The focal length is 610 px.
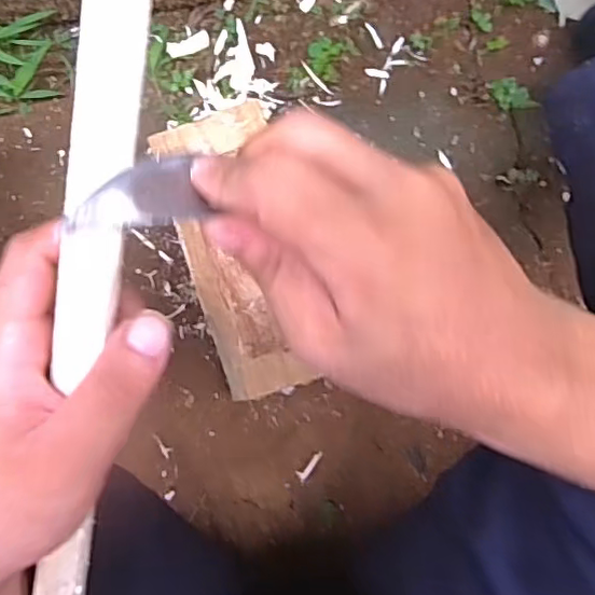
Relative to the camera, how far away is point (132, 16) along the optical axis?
0.175 metres

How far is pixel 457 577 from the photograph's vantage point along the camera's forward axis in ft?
1.340

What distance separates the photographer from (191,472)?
647 mm

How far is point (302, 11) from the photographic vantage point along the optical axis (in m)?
0.609

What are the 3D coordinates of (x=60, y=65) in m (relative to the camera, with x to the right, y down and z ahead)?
(-0.259, -0.255, 0.594)

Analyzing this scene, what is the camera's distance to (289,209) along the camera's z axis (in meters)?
0.178

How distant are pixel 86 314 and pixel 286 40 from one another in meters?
0.498

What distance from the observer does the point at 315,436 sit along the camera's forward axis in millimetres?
659

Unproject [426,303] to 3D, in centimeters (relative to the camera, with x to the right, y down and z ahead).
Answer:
(3.5, -0.2, 19.7)

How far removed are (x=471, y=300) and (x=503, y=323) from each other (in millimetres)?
17

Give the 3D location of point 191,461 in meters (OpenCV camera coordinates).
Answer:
(-0.115, 0.155, 0.649)

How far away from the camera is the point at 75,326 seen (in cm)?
21.0

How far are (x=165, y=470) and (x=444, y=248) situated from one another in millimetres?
512

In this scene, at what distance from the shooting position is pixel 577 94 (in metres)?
0.519

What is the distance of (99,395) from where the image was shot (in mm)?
207
